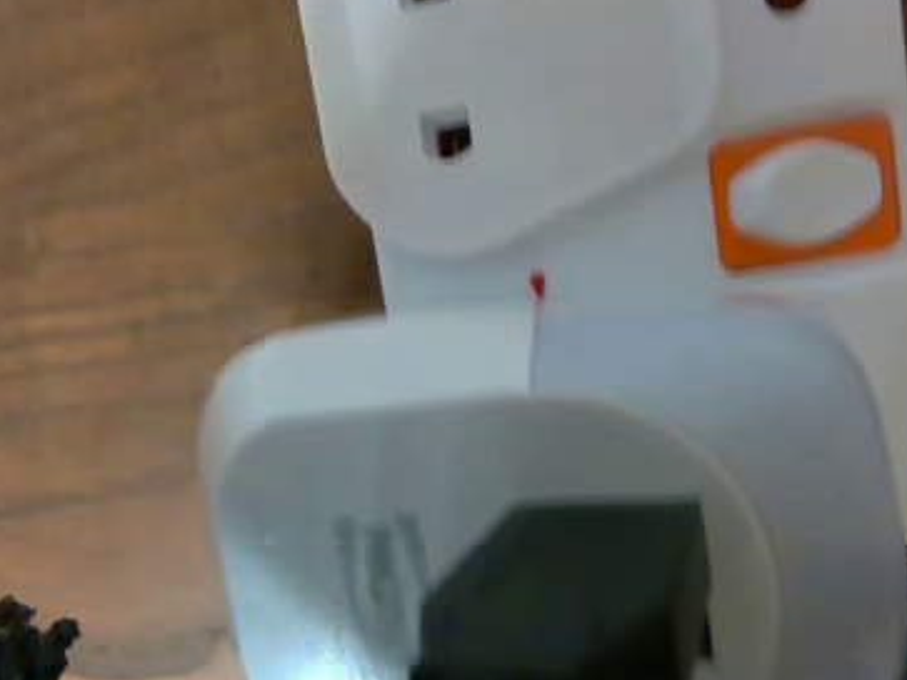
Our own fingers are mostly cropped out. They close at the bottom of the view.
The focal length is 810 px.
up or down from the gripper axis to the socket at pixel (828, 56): Up.
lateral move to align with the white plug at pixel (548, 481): 12 mm to the right.
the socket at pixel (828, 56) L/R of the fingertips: Right.
